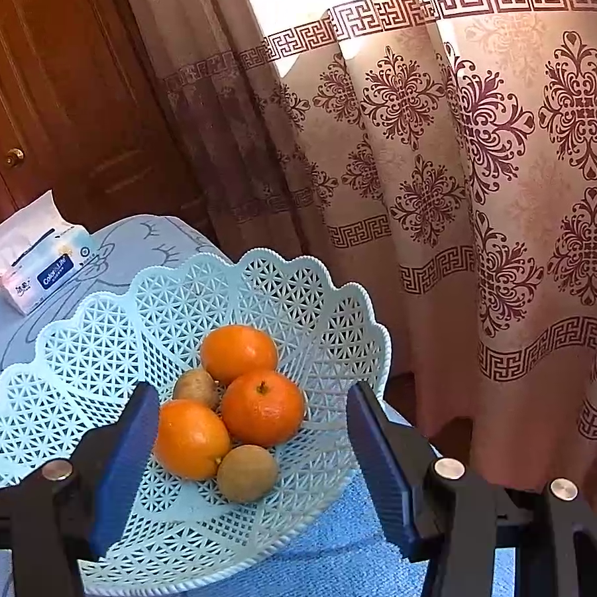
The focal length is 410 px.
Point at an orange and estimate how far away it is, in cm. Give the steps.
Location: (262, 405)
Edges: (222, 401), (303, 414)
Size in the image = √((303 - 222)² + (414 - 401)²) = 82 px
Physical size ≈ 3.9 cm
Depth = focal length · physical size / size in the image = 410 · 3.9 / 82 = 19.5 cm
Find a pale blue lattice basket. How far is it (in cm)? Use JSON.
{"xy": [185, 537], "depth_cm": 15.6}
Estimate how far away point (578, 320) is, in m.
0.38
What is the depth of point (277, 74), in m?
0.67
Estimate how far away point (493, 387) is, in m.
0.43
